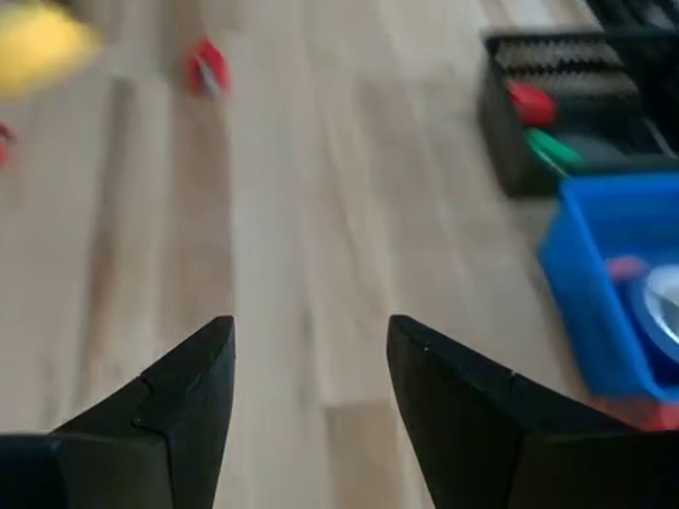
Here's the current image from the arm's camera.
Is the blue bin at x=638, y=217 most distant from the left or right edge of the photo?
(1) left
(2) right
(1) left
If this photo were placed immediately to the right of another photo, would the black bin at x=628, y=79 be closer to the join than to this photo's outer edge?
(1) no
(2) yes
(1) no
